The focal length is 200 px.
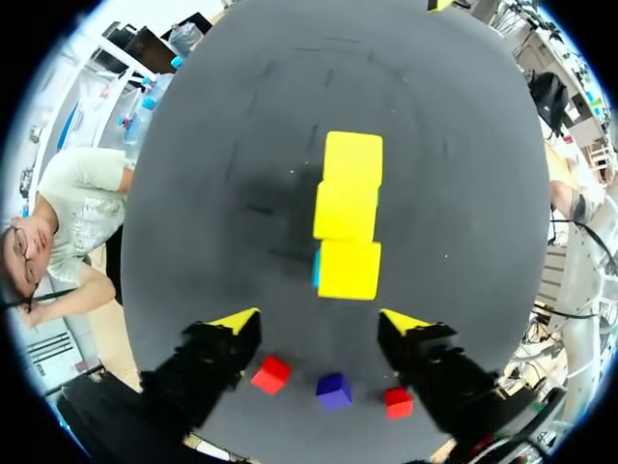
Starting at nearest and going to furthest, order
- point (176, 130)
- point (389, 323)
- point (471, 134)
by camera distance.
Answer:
point (389, 323) → point (471, 134) → point (176, 130)

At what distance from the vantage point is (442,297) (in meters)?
0.18

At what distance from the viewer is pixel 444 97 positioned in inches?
6.89

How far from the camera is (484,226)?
6.84 inches

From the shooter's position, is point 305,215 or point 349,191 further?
point 305,215

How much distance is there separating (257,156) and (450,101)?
25.0 centimetres

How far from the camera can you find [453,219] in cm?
17.8

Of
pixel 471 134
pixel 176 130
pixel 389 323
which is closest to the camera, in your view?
pixel 389 323

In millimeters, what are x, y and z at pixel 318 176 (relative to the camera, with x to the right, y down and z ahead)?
(0, -59, 193)

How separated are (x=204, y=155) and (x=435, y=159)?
26.6 cm

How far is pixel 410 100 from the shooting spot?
0.592 feet

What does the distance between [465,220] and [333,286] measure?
0.17 m

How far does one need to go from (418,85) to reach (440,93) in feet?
0.10

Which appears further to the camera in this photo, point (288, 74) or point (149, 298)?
point (149, 298)

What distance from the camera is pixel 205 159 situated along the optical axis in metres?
0.21

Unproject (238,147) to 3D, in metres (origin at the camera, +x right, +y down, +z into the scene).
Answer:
(-0.090, -0.100, 0.201)

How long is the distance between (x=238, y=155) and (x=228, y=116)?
0.06 meters

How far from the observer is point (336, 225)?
0.340ft

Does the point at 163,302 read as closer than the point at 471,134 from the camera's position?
No

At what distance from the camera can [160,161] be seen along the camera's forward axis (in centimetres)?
21.4

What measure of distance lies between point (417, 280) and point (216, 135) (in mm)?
280

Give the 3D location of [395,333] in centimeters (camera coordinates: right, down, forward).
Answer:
(3.4, 4.2, 7.7)

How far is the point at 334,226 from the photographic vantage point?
0.10 metres
